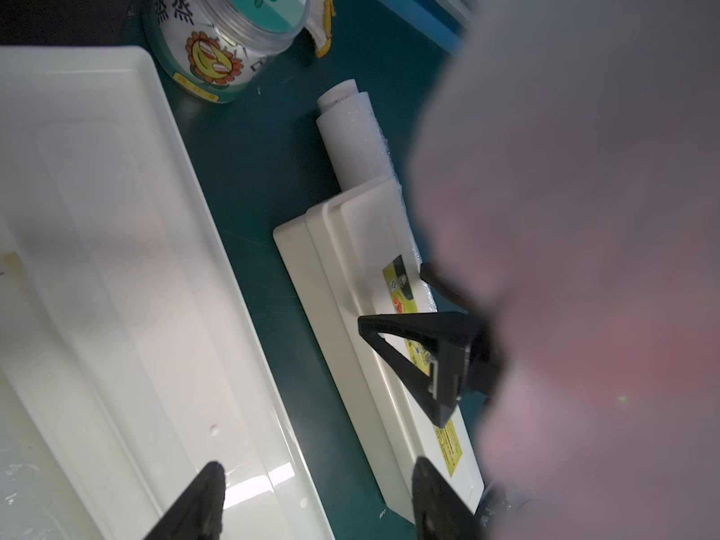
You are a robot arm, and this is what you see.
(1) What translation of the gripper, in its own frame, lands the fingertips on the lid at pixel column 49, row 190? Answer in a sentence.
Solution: Measured from the fingertips in the gripper frame, the lid at pixel column 49, row 190 lies 13.1 centimetres left, 6.3 centimetres up and 8.9 centimetres forward.
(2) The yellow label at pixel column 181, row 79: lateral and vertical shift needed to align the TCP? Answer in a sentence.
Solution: In the plane perpendicular to the gripper's axis, the tool must move to align with the yellow label at pixel column 181, row 79 by 9.7 centimetres left and 11.6 centimetres up.
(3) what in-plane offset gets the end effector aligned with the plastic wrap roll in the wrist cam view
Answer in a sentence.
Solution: To aim the arm at the plastic wrap roll, jog it 3.0 centimetres right and 8.1 centimetres up.
